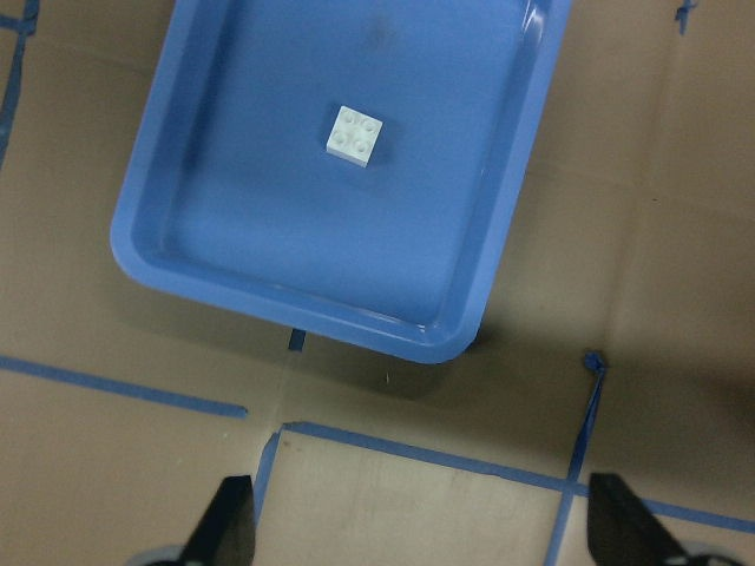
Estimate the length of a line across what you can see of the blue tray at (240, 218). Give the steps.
True span ≈ 26.6 cm
Opposite edges: (153, 86), (519, 188)
Span in the image = √((519 − 153)² + (188 − 86)²) = 380 px
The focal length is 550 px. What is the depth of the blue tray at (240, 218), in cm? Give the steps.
Depth = focal length × true span / span in the image = 550 × 26.6 / 380 = 38.5 cm
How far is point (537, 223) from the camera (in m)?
0.432
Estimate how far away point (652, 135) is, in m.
0.438
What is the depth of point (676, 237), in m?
0.443
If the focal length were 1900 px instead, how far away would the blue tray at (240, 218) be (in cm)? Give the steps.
Depth = focal length × true span / span in the image = 1900 × 26.6 / 380 = 133.0 cm
